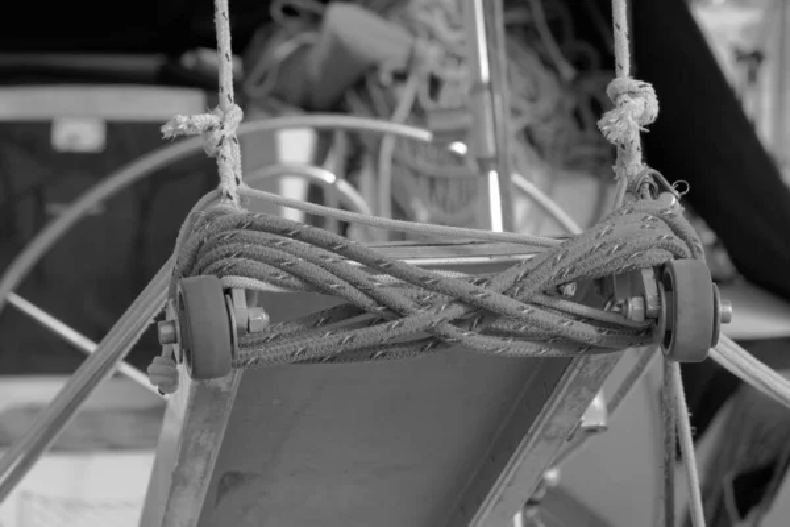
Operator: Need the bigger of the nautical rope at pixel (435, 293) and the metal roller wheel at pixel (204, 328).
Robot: The nautical rope.
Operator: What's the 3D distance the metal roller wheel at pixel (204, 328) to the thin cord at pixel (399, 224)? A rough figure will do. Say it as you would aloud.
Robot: Twenty-one centimetres.
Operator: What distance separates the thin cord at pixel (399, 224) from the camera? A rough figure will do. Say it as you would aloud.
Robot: One hundred twenty-eight centimetres.
